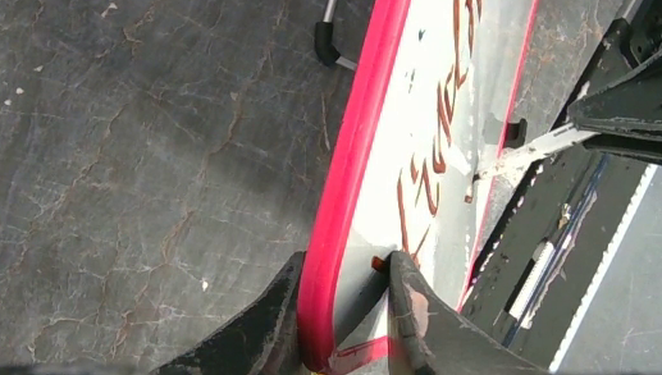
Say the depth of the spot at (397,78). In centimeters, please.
The z-distance from the camera to the spot at (397,78) is 11.7 centimeters.
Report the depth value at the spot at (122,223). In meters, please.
The spot at (122,223) has a depth from the camera of 0.287 meters.
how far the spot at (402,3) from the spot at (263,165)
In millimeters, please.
distance from the spot at (402,3) to the spot at (263,165) is roughly 219 millimeters
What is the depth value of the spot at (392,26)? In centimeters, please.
The spot at (392,26) appears at a camera distance of 11.1 centimeters.
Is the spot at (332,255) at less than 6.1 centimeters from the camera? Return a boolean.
false
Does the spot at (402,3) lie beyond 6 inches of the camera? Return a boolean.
false
